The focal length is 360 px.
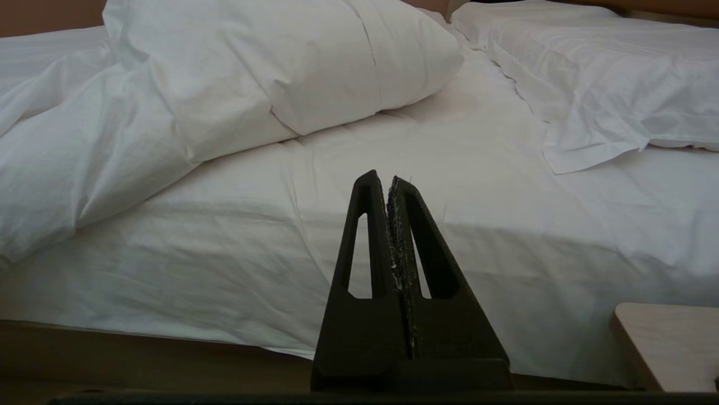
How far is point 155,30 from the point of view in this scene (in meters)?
0.478

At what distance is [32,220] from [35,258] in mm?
119

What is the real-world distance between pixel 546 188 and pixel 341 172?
25.4 cm

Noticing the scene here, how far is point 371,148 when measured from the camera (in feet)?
1.721

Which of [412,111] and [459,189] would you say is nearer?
[459,189]

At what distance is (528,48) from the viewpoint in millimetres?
783

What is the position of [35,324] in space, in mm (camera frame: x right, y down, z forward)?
(-515, 195, 567)

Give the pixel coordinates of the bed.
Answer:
(140, 349)

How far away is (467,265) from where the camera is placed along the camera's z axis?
0.418 meters

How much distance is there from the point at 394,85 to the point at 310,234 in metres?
0.267

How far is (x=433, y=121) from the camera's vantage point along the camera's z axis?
0.608m

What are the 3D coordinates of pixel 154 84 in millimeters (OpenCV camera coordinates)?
(-247, -140, 431)

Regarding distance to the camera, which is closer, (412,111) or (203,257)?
(203,257)

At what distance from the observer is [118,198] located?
1.404 ft

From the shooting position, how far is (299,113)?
497 millimetres

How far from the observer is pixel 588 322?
0.426 metres

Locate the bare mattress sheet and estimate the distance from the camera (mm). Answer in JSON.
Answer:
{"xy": [449, 225], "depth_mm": 411}

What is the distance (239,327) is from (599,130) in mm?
554
